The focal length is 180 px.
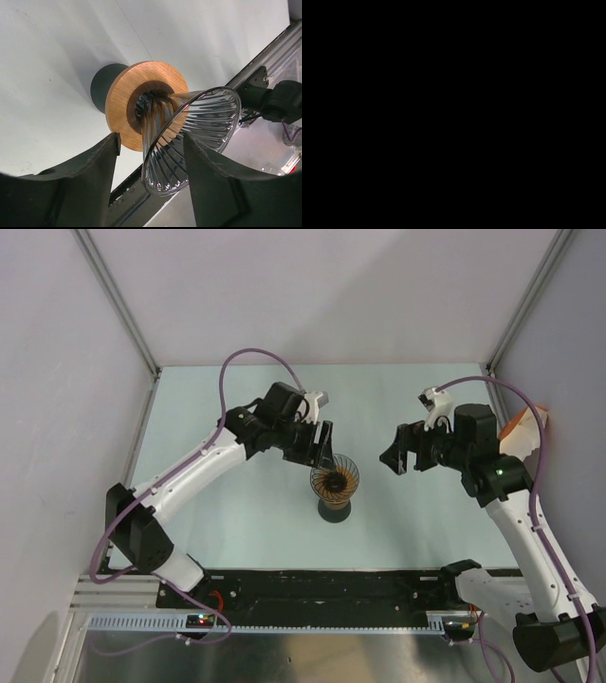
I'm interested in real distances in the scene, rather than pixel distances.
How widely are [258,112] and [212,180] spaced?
1.599ft

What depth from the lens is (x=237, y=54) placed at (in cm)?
44.8

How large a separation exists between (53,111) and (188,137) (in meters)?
0.23

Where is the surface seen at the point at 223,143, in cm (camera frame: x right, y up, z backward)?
(7.2, -2.9, -18.5)

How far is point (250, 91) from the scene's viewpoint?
459 mm

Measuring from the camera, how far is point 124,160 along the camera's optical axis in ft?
1.21

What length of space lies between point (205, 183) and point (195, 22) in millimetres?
358

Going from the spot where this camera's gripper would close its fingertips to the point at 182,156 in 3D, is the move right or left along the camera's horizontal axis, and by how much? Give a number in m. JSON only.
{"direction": "right", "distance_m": 0.032}

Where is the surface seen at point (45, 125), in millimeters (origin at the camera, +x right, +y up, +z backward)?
(-165, -16, -282)

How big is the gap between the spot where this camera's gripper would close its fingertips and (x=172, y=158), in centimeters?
4.3

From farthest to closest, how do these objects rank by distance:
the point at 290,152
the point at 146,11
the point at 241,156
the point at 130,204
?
the point at 290,152
the point at 241,156
the point at 130,204
the point at 146,11

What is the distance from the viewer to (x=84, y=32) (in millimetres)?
275

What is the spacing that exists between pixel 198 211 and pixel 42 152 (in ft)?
0.90

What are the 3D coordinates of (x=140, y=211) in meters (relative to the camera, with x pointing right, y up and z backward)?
(-0.027, -0.222, -0.423)

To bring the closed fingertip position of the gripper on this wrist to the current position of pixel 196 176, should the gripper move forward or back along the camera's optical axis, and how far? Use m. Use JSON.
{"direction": "back", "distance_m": 0.044}

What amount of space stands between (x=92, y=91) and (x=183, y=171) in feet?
0.66

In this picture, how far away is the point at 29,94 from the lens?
0.857 ft

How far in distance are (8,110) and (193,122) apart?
251 millimetres

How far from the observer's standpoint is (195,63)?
393 mm

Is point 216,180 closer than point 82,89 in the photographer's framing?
Yes

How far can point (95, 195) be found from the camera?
0.09m

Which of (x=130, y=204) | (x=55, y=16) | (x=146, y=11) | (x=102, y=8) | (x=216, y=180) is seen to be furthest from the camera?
(x=130, y=204)

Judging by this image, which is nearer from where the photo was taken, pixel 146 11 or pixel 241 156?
pixel 146 11

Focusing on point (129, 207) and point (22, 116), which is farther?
point (129, 207)

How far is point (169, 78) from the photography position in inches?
7.96

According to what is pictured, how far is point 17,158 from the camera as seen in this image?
0.903 ft

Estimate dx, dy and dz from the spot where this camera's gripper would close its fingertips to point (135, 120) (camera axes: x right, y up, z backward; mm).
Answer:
(-16, 12, -46)
